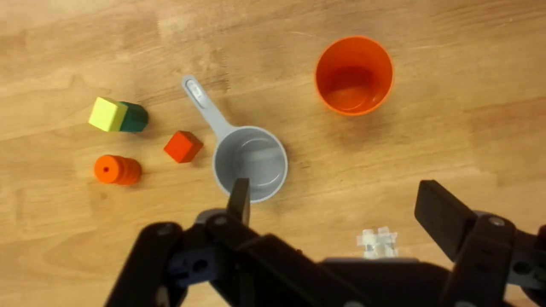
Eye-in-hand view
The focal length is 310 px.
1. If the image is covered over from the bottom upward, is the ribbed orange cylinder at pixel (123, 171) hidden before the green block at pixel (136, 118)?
yes
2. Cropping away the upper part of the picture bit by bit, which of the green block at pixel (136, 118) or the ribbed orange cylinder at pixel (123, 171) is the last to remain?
the ribbed orange cylinder
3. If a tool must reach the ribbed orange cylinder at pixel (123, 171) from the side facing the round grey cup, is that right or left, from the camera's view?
right
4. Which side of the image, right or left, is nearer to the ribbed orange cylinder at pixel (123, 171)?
left
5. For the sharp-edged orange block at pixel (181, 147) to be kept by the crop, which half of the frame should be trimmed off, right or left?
right
